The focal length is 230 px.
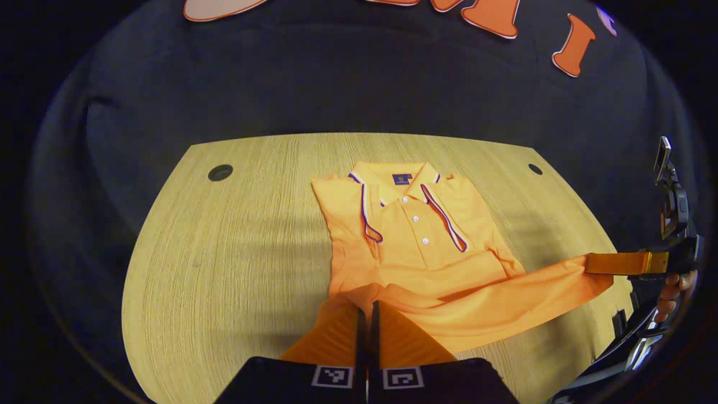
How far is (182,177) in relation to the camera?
0.42 meters

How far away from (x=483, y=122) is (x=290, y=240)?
0.61 m

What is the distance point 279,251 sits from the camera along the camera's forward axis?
30.8 centimetres

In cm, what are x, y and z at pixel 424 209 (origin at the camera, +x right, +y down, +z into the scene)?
(11.4, 1.5, 38.9)

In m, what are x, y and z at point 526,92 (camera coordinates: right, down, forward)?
(0.473, -0.363, 0.452)

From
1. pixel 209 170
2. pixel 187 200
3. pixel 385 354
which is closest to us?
pixel 385 354

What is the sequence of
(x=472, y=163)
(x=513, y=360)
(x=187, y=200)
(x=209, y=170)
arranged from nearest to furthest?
(x=513, y=360) < (x=187, y=200) < (x=209, y=170) < (x=472, y=163)

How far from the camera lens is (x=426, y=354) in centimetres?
7.9

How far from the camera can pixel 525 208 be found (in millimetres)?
422

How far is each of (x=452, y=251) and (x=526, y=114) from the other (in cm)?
58.4

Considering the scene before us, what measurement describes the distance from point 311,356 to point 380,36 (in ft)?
1.70

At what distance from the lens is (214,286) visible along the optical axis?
0.25 metres

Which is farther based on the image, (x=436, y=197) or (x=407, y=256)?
(x=436, y=197)

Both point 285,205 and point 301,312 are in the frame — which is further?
point 285,205

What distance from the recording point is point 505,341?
206 millimetres

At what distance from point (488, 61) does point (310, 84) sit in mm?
418

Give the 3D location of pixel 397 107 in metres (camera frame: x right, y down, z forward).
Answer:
(0.089, -0.253, 0.494)

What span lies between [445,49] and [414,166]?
31.4 cm

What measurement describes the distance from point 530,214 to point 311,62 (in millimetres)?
588

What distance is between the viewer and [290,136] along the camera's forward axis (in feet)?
1.84

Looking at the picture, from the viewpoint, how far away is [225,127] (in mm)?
457

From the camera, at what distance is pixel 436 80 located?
42.5 cm
